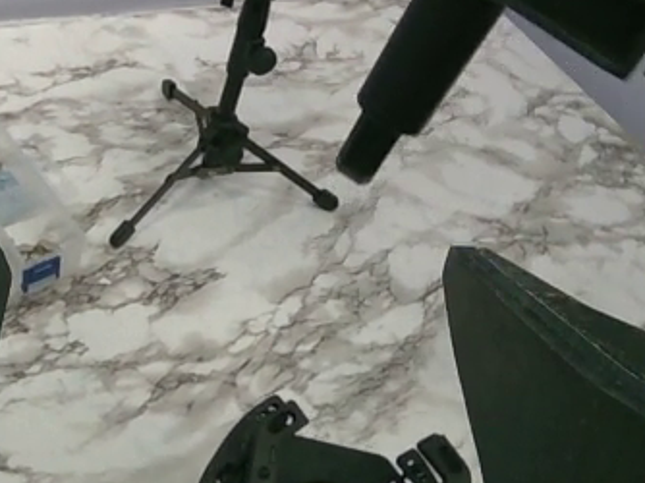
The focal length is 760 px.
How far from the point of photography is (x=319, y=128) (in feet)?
2.397

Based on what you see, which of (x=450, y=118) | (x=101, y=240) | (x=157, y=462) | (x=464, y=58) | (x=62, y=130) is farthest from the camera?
(x=450, y=118)

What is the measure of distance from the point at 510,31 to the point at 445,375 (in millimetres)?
552

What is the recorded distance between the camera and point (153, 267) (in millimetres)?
568

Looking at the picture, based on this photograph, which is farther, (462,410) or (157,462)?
(462,410)

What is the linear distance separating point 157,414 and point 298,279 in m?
0.163

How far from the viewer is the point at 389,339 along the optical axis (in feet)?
1.964

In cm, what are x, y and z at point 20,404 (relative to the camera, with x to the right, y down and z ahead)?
(-19.0, 10.2, 47.1)

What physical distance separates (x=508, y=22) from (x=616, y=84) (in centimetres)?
15.9

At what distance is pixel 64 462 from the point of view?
458 millimetres

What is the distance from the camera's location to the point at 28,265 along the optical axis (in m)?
0.483

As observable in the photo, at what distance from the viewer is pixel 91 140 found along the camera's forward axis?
0.627 meters

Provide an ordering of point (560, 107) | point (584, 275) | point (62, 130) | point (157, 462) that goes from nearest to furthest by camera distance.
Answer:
point (157, 462)
point (62, 130)
point (584, 275)
point (560, 107)

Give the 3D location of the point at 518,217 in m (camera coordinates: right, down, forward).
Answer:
(0.186, -0.025, 0.741)

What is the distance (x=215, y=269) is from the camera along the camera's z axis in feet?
1.922

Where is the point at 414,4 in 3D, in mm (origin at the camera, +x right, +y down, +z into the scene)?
(36, -92, 290)

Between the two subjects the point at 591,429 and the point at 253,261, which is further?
the point at 253,261

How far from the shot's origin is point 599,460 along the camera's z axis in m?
0.087

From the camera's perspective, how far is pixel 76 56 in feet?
2.253

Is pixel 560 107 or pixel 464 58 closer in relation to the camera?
pixel 464 58

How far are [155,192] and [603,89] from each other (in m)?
0.601

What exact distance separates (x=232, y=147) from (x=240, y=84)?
0.203 ft

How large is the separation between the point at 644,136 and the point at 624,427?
3.021 ft
